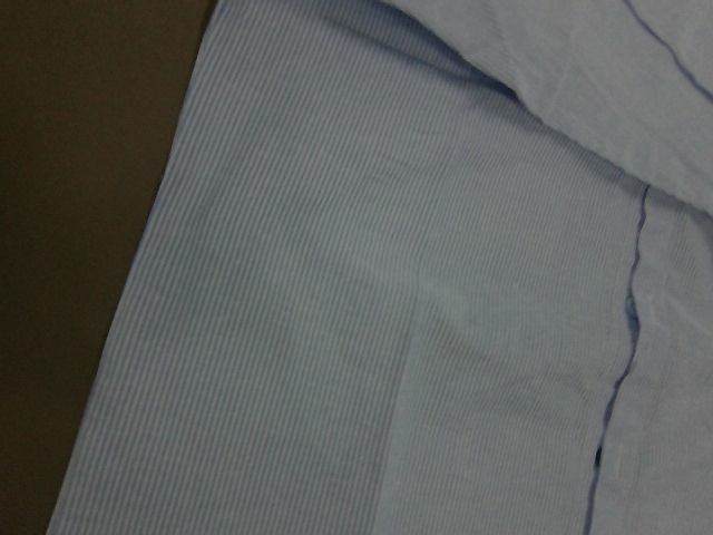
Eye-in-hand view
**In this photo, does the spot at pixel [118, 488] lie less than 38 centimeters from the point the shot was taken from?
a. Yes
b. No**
a

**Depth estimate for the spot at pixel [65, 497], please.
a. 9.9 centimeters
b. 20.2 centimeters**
b

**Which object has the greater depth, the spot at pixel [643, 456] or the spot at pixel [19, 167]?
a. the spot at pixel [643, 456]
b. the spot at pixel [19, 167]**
a

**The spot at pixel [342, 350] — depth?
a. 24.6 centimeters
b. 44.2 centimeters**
a

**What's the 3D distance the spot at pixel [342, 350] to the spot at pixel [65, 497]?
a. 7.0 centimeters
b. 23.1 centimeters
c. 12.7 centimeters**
c

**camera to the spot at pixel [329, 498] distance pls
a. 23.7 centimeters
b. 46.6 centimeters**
a

